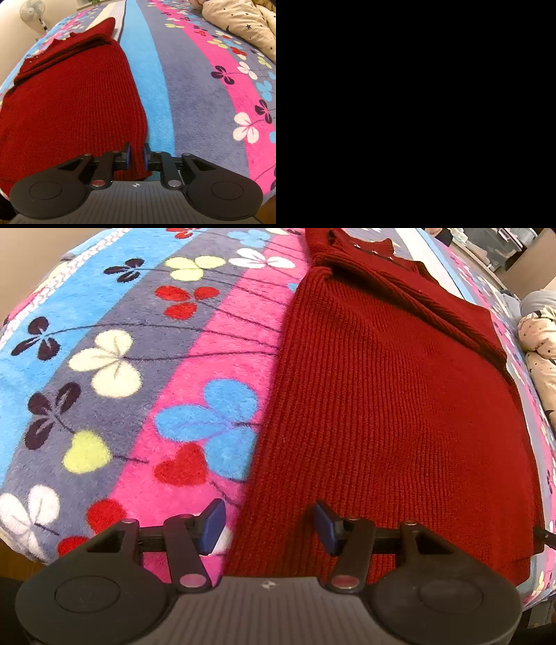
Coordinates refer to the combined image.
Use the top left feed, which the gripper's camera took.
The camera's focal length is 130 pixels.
From the look of it, the spot at [61, 79] is 10.9 inches from the camera.
Taking depth into account, the spot at [182, 149] and the spot at [36, 97] are 13.7 inches apart.
The real-world distance between the spot at [120, 175] and the spot at [188, 102] is approximately 6.2 inches.
From the spot at [61, 79] to the spot at [145, 83] it is 8.3 inches.
Along the optical axis, the spot at [182, 149] is offset behind the spot at [120, 175] by 1.5 inches.
The range from the camera to the spot at [36, 97] is 10.2 inches.
